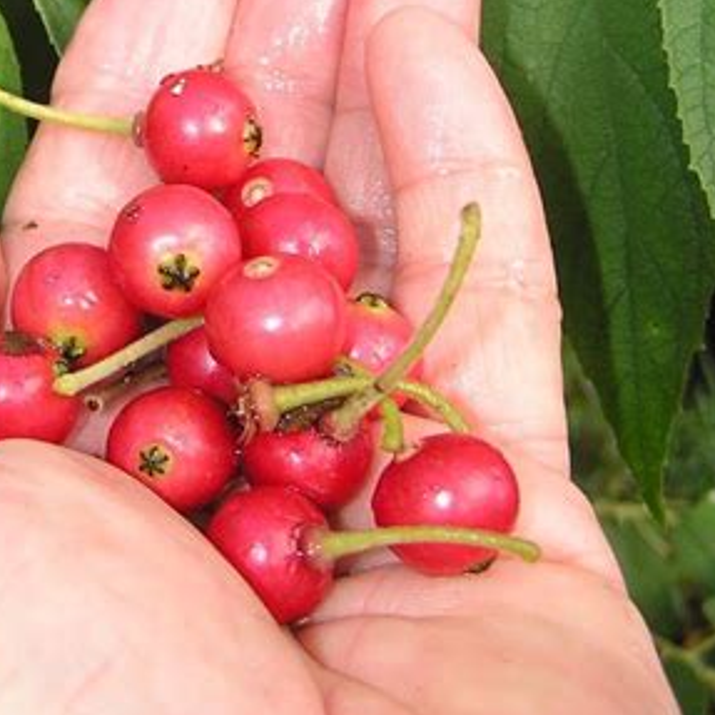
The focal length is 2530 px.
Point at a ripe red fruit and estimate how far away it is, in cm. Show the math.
Pixel: (447, 499)
Opposite edges: (392, 546), (504, 459)
Apparent size = sqrt((504 - 392)**2 + (546 - 459)**2) = 142 px
Physical size ~ 1.4 cm
Distance = focal length * physical size / apparent size = 2530 * 1.4 / 142 = 24.9 cm
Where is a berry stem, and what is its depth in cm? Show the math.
Pixel: (412, 536)
Opposite edges: (305, 541), (541, 551)
Apparent size = sqrt((541 - 305)**2 + (551 - 541)**2) = 236 px
Physical size ~ 2.3 cm
Distance = focal length * physical size / apparent size = 2530 * 2.3 / 236 = 24.7 cm
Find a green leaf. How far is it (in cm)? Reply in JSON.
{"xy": [604, 80], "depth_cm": 26.3}
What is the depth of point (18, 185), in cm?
28.3
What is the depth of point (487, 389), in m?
0.271
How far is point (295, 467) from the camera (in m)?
0.260
